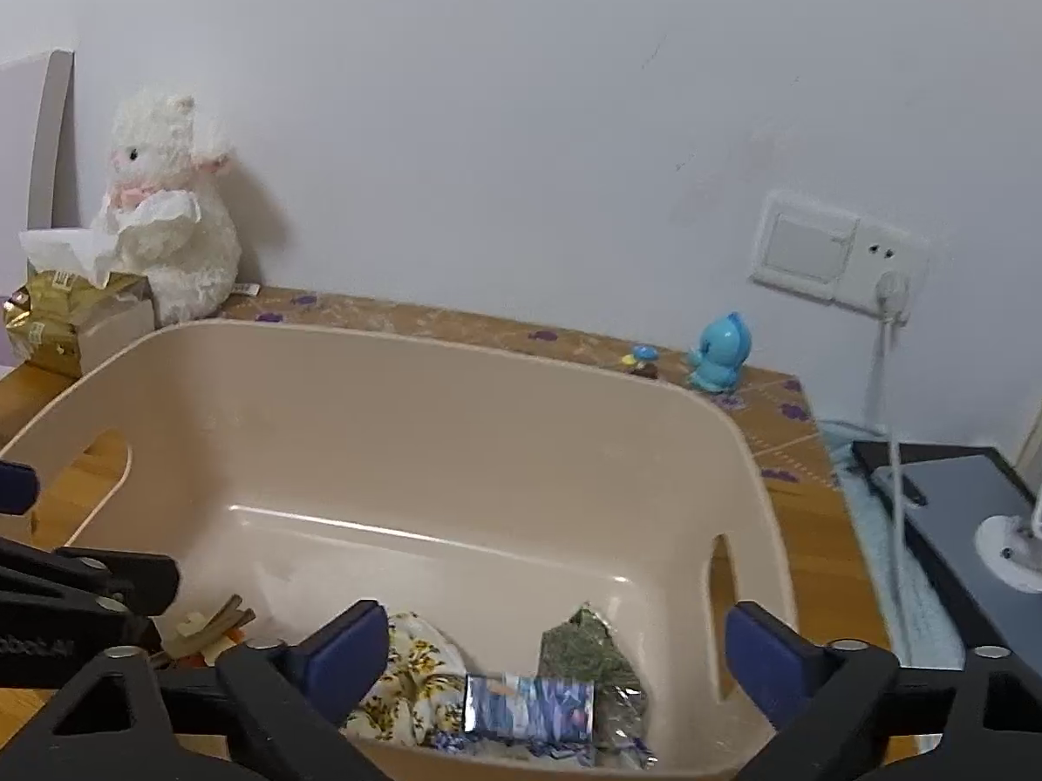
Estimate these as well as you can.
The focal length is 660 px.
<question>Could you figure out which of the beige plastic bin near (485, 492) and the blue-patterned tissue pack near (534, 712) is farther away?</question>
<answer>the beige plastic bin</answer>
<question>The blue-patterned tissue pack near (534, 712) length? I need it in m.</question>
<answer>0.049m</answer>
